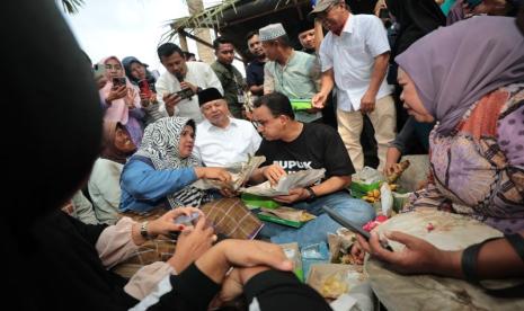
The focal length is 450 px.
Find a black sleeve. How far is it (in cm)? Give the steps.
Location: (336, 154)
Edges: (326, 125), (342, 175)
Span in pixels = sqrt((342 - 326)^2 + (175 - 125)^2) = 52 px
Real span: about 29.6 cm
Depth = focal length * real span / span in pixels = 450 * 29.6 / 52 = 256.2 cm
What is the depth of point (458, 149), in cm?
164.1
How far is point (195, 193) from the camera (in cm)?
260.0
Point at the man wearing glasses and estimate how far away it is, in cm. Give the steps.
Location: (304, 156)
Edges: (269, 94), (332, 231)
Span in pixels = sqrt((332 - 269)^2 + (231 - 94)^2) = 151 px
Real span: about 87.2 cm
Depth = focal length * real span / span in pixels = 450 * 87.2 / 151 = 259.9 cm
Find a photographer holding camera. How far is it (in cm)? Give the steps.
Location: (122, 99)
Edges: (106, 58), (138, 145)
Span in pixels = sqrt((138 - 106)^2 + (145 - 58)^2) = 93 px
Real span: about 74.8 cm
Depth = focal length * real span / span in pixels = 450 * 74.8 / 93 = 361.9 cm
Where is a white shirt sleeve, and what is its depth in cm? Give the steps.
Location: (376, 37)
Edges: (373, 15), (379, 54)
Span in pixels = sqrt((379 - 373)^2 + (54 - 15)^2) = 39 px
Real span: about 25.9 cm
Depth = focal length * real span / span in pixels = 450 * 25.9 / 39 = 298.8 cm
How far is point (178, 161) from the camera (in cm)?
266.5
